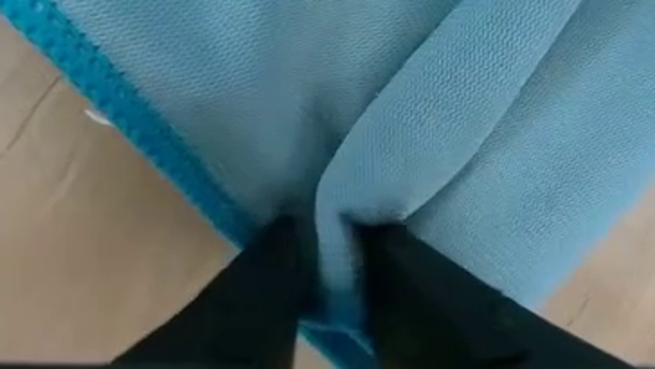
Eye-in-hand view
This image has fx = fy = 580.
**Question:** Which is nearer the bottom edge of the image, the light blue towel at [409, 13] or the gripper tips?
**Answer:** the gripper tips

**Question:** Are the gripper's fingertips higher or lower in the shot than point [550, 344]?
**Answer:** higher

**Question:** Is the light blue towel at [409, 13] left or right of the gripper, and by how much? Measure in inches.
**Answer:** right 0.7 inches

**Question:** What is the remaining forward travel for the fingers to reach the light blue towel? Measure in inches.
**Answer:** 0.6 inches

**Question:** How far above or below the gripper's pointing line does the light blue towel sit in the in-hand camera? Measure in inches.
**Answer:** up 1.6 inches

